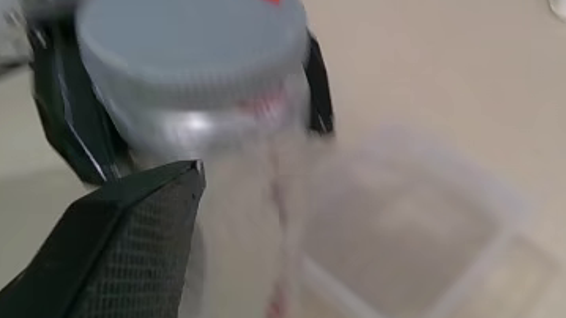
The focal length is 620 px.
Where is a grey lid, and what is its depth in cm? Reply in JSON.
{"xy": [185, 33], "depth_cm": 13.2}
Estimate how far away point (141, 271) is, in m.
0.08
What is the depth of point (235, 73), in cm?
12.6
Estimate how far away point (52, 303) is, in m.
0.06
